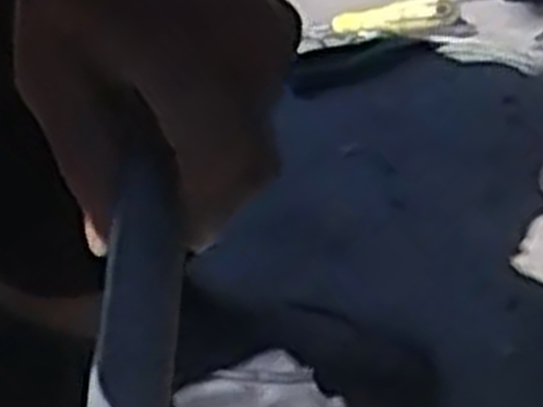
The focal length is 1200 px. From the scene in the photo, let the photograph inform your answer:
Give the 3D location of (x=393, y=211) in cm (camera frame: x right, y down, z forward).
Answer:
(7.8, 0.5, 76.3)

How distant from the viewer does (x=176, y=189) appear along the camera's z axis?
0.35 meters

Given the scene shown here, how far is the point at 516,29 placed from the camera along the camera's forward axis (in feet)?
3.44

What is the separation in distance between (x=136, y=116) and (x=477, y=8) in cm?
78.9

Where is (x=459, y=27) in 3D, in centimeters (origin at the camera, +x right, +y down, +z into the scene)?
(16.1, -15.0, 102.4)

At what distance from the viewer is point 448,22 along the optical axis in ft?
3.38

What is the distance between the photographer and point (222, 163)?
1.164 feet

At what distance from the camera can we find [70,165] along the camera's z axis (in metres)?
0.38

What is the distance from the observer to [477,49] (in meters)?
1.01

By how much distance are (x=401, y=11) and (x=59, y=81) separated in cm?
70.2

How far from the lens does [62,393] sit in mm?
571

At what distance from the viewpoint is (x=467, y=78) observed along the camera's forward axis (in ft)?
3.20

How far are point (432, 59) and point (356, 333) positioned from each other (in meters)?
0.44

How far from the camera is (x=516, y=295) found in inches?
27.77

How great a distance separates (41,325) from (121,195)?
0.750 ft

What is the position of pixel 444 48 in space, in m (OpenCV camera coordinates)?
(0.146, -0.131, 1.016)
